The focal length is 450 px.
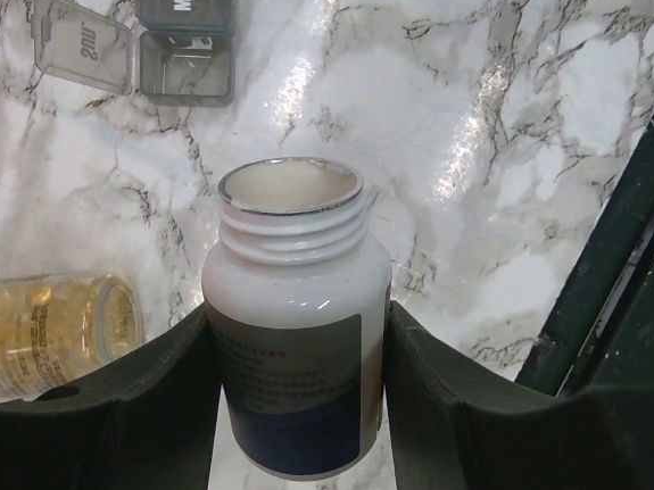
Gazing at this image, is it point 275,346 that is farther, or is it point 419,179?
point 419,179

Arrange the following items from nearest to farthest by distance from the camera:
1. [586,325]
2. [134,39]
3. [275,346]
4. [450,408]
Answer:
[450,408]
[275,346]
[134,39]
[586,325]

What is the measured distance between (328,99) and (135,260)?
0.119 metres

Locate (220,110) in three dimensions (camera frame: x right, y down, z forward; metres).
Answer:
(-0.050, -0.063, 0.209)

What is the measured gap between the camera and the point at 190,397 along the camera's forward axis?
0.104 metres

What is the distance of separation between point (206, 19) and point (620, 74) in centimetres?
19.6

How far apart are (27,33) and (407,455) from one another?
0.772 feet

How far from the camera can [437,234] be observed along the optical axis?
0.218m

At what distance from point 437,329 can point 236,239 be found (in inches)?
5.93

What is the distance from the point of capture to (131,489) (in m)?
0.074

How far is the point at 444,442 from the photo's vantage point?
6.8 centimetres

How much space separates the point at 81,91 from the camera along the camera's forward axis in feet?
0.674

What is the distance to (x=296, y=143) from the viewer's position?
21.2cm

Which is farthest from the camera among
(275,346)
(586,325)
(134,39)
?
(586,325)

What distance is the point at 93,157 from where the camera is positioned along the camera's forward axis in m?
0.208

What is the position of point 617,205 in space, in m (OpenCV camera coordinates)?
(0.148, -0.020, 0.226)

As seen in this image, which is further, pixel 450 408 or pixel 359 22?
pixel 359 22

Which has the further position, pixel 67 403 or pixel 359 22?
pixel 359 22

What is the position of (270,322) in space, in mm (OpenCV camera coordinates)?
(-13, 17, 98)

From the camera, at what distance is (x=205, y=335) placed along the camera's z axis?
0.383 ft

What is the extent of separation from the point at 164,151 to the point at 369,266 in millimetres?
143

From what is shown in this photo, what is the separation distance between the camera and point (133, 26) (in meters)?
0.205

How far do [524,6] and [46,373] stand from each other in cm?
26.3
